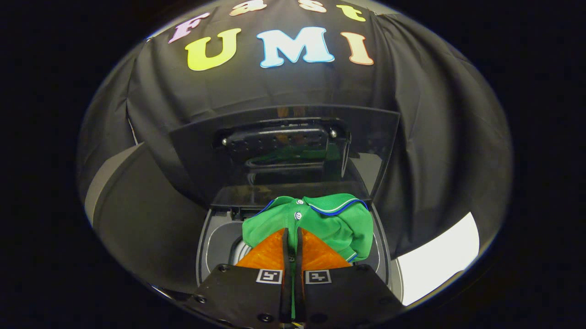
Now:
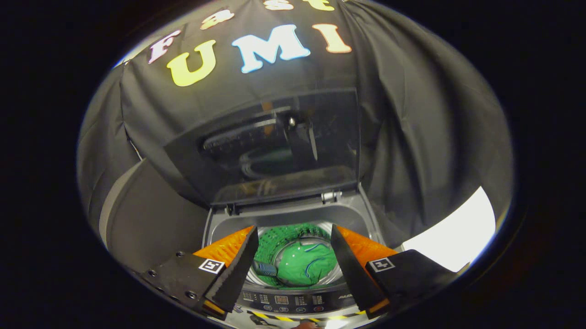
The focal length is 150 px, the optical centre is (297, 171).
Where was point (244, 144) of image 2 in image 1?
[274, 147]
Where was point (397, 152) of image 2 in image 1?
[396, 171]
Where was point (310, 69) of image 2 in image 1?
[330, 76]
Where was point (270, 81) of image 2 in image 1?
[287, 80]
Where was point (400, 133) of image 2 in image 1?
[403, 152]
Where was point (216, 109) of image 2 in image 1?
[225, 101]
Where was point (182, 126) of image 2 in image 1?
[187, 113]
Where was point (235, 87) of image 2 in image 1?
[250, 81]
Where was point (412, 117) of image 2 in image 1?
[418, 139]
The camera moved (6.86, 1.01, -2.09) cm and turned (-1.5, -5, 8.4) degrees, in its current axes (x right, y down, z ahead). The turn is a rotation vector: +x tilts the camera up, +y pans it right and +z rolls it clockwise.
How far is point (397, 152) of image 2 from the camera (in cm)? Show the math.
Same point in image 1: (396, 171)
Lens distortion: too large to triangulate
Estimated depth ≈ 73.5 cm
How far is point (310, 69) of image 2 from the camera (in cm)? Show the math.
Same point in image 1: (330, 76)
Lens distortion: too large to triangulate
Estimated depth ≈ 59.8 cm
